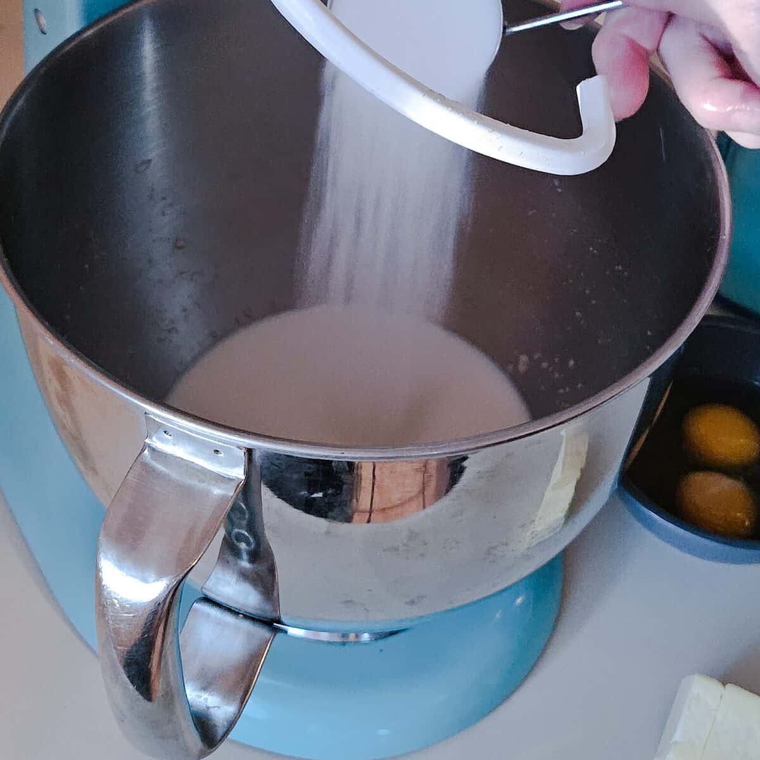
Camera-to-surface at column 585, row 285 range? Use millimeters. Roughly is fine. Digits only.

617

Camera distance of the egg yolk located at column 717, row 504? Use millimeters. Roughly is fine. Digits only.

580

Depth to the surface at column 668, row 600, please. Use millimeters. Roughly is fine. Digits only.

569

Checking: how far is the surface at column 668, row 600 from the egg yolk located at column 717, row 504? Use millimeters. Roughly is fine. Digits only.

48

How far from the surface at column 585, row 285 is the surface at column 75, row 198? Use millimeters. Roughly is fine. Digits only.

234

